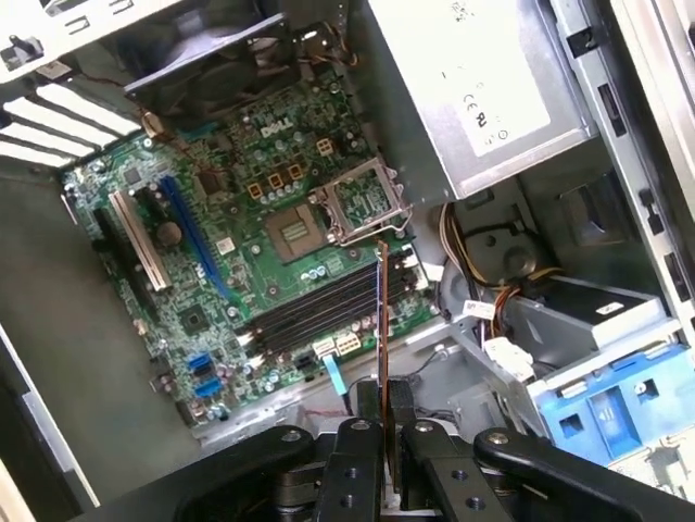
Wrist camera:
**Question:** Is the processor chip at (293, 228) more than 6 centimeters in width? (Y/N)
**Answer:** N.

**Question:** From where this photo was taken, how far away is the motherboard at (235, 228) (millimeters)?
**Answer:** About 360 millimeters.

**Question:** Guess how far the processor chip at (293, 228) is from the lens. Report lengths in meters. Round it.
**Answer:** Estimated at 0.36 meters.

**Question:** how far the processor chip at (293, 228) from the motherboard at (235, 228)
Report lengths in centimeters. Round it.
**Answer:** They're about 5 centimeters apart.

